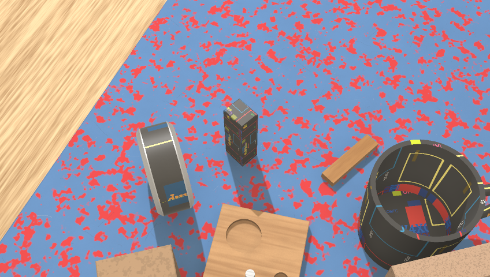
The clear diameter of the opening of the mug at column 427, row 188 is 8 cm.
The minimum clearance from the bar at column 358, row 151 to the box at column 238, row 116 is 7 cm.
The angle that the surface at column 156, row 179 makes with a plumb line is 53°.
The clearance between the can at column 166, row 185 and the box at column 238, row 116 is 5 cm.
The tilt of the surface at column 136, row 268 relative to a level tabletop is 0°.
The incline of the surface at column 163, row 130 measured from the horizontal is 25°.
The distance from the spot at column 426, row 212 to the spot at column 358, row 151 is 9 cm.
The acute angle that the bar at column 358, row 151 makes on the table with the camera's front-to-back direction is 48°.
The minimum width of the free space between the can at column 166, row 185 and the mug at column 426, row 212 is 15 cm.
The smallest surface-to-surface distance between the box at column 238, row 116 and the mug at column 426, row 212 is 12 cm.
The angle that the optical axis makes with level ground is 59°.
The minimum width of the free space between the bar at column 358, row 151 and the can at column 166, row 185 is 13 cm.
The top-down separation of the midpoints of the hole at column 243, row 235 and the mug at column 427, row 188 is 15 cm.
